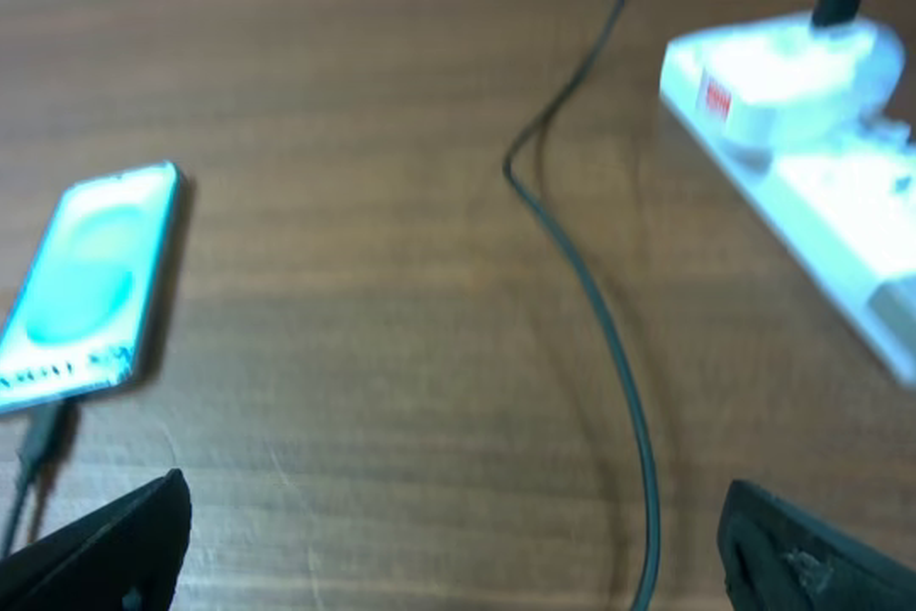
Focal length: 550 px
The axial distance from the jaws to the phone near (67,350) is 13 cm.
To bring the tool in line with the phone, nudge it left.
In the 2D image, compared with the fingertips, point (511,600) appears lower.
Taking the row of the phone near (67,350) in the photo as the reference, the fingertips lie below it.
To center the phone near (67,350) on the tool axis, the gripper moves 17 cm left and 4 cm down.
